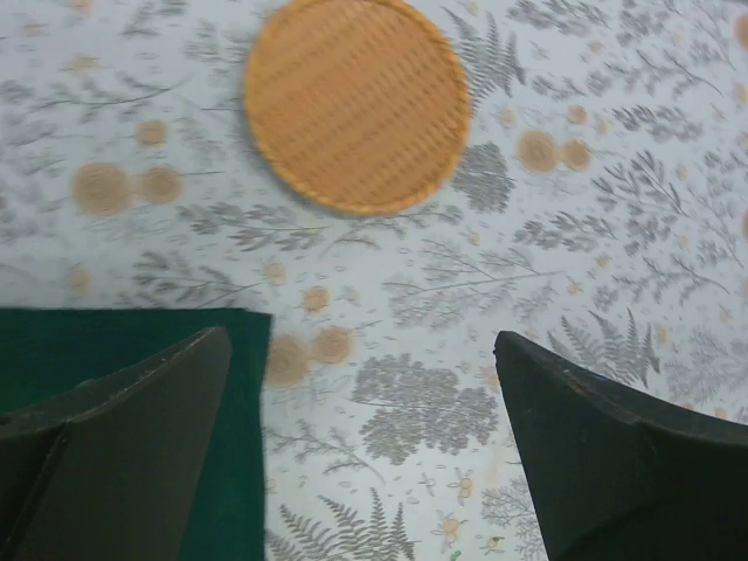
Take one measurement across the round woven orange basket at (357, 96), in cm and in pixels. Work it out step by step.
Real size ≈ 17.7 cm
Edge pixels: (246, 107), (470, 107)
Size in pixels = 470 - 246 = 224 px
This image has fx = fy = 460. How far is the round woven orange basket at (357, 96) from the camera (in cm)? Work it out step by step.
Depth = focal length * real size / size in pixels = 460 * 17.7 / 224 = 36.3 cm
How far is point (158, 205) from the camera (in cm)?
33.6
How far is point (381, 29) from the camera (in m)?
0.36
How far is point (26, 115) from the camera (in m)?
0.32
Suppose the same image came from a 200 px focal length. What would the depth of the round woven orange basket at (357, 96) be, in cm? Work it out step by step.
Depth = focal length * real size / size in pixels = 200 * 17.7 / 224 = 15.8 cm
